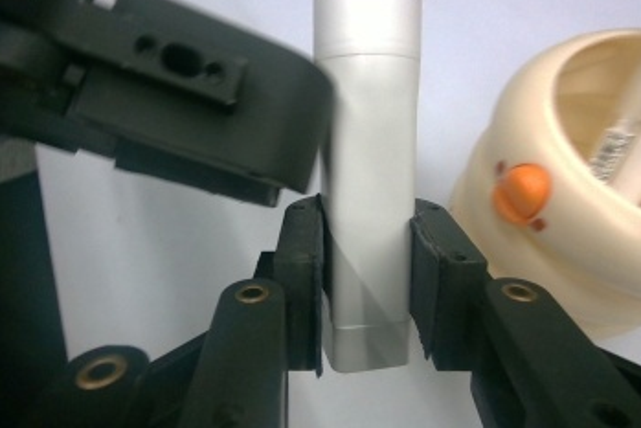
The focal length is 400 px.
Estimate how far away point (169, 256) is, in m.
0.21
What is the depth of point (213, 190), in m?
0.11
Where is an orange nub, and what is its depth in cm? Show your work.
Location: (522, 191)
Endpoints: (504, 215), (540, 167)
Span in the image = √((540 - 504)² + (215 - 167)²) = 60 px
True span ≈ 1.9 cm
Depth = focal length · true span / span in the image = 400 · 1.9 / 60 = 12.7 cm
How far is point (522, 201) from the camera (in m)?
0.12
